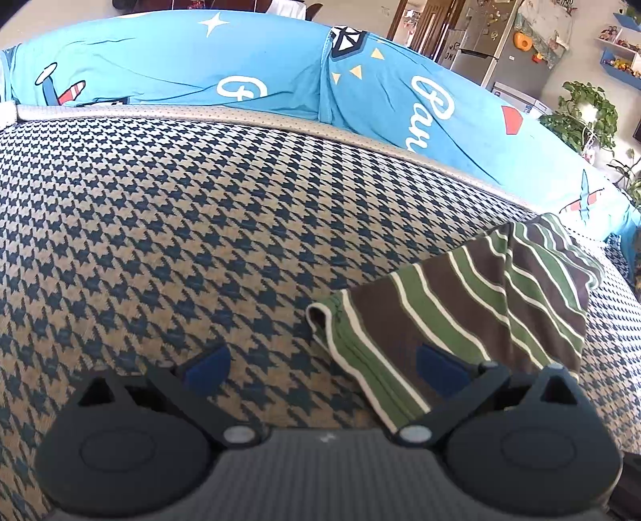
Operator: What is the direct line distance between the blue printed cover near (x=248, y=76) and the fridge near (x=493, y=52)?
Robot: 225 cm
Operator: Is the surface at (x=117, y=246) more distant from the camera than 40 cm?
Robot: Nope
Operator: I'm trying to figure out if the surface at (x=314, y=326) or the blue printed cover near (x=248, y=76) is closer to the camera. Which?
Robot: The surface at (x=314, y=326)
Operator: I want to know how far the fridge near (x=493, y=52) is from the camera.
Robot: 149 cm
Operator: Say which is nearer to the lens: the surface at (x=502, y=93) or the surface at (x=470, y=306).
Robot: The surface at (x=470, y=306)
Operator: I want to know how far the surface at (x=519, y=204) is from the camera.
Robot: 46 cm
